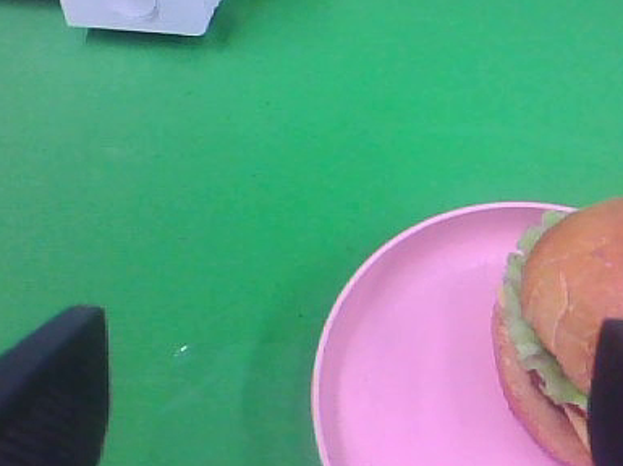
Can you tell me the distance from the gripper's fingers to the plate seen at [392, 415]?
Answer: 10.5 inches
